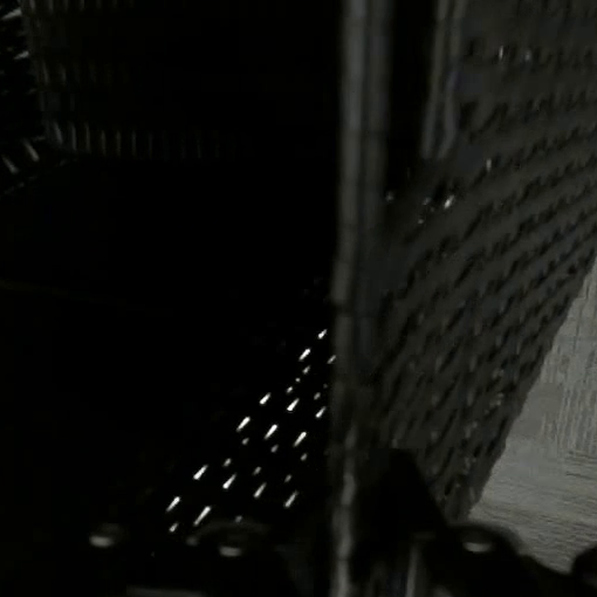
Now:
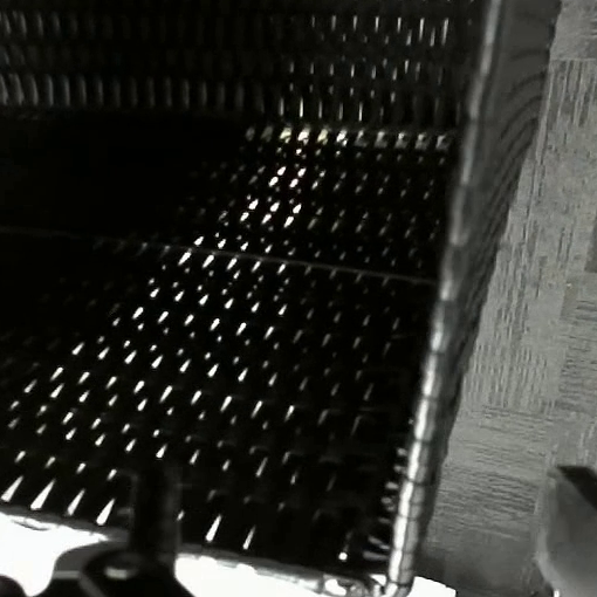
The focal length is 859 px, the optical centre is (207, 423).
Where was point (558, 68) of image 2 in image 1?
out of view
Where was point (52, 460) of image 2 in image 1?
out of view
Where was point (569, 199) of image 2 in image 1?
out of view
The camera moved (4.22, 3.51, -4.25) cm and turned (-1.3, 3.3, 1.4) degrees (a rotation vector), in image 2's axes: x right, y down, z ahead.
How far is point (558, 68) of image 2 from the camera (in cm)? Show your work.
Same point in image 1: out of view, so can't triangulate
Estimated depth: about 125.2 cm
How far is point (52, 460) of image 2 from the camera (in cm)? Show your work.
Same point in image 1: out of view, so can't triangulate
Estimated depth: about 24.1 cm
